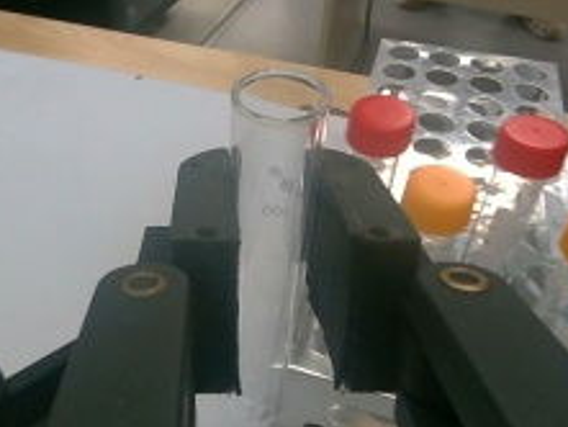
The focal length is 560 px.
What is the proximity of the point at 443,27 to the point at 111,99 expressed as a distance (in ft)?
6.625

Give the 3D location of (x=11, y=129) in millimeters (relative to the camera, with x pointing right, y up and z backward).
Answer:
(-193, 59, -379)

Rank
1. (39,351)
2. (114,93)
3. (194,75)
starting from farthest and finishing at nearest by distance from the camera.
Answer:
(194,75)
(114,93)
(39,351)

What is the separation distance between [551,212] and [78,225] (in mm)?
243

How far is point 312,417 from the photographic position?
19.7 centimetres

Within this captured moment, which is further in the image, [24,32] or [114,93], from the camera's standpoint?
[24,32]

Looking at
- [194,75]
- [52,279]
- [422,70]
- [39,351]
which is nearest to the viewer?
[39,351]

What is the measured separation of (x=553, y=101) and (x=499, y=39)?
6.643 ft

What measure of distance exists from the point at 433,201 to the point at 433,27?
86.72 inches

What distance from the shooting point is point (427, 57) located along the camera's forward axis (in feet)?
1.115

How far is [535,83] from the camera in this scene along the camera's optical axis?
1.062 feet

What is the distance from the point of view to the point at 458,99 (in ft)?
1.009

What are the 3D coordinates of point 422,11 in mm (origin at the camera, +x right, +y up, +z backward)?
(551, 810, -2282)

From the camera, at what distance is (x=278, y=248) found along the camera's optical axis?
0.313 ft

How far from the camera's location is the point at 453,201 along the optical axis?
162 millimetres

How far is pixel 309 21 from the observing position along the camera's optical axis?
6.908 ft

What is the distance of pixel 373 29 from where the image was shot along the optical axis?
2119 mm

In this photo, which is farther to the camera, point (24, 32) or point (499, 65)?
point (24, 32)

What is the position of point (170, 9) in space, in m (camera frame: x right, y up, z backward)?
(-0.436, 0.786, -2.101)

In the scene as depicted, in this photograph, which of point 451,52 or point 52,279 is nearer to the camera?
point 52,279

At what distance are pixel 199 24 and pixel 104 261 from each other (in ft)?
6.177

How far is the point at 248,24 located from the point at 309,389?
2.022 m

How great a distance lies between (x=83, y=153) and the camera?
0.366 m
